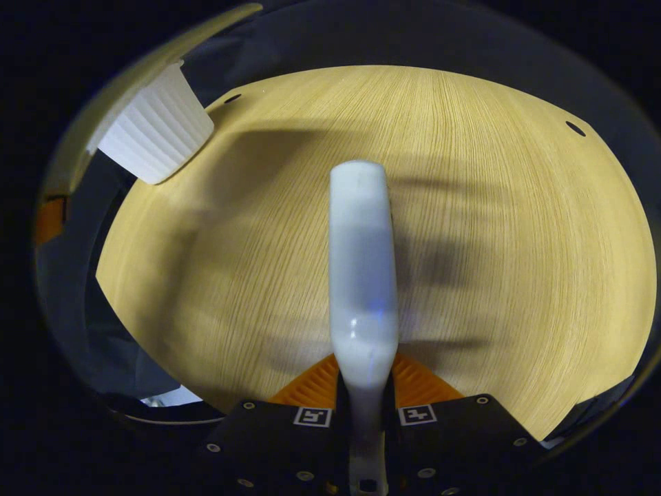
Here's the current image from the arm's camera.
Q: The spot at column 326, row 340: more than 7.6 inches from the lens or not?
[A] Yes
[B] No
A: [B]
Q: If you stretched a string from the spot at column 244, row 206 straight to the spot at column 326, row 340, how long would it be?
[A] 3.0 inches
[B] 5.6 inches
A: [B]
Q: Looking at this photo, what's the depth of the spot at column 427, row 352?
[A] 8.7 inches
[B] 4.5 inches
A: [B]
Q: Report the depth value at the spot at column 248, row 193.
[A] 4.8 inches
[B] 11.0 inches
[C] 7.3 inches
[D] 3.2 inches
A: [C]
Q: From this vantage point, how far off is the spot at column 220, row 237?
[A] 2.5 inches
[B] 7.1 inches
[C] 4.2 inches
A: [B]
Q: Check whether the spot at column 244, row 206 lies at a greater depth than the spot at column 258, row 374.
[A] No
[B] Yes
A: [B]
